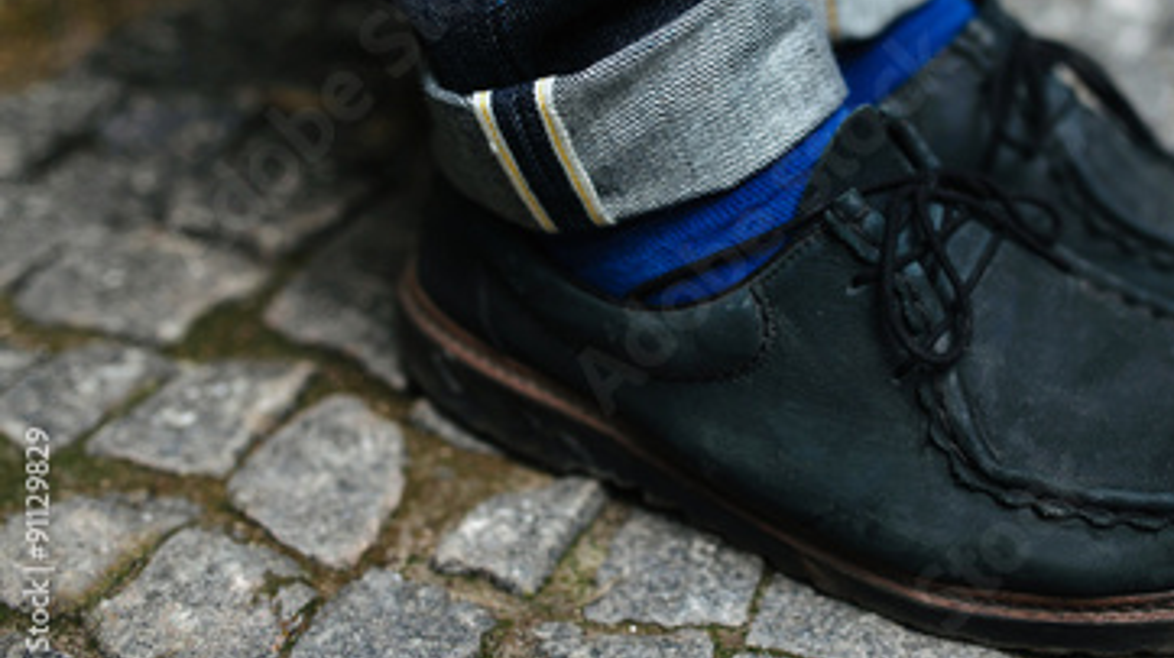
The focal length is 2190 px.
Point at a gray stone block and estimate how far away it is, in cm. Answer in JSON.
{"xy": [886, 649], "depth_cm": 61.5}
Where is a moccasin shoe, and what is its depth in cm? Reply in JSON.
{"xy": [925, 413], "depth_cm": 60.6}
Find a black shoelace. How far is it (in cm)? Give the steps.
Pixel: (919, 244)
Opposite edges: (634, 293), (1055, 235)
Size in pixels = √((1055 - 634)² + (293 - 235)²) = 425 px
Physical size ≈ 12.0 cm
Depth = focal length · physical size / size in pixels = 2190 · 12.0 / 425 = 61.8 cm
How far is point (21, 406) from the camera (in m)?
0.69
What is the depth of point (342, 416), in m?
0.70
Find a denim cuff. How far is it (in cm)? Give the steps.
Pixel: (650, 111)
Opposite edges: (455, 183), (828, 47)
Size in pixels = √((828 - 455)² + (183 - 47)²) = 397 px
Physical size ≈ 10.9 cm
Depth = focal length · physical size / size in pixels = 2190 · 10.9 / 397 = 60.1 cm
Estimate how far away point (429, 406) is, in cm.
70.3
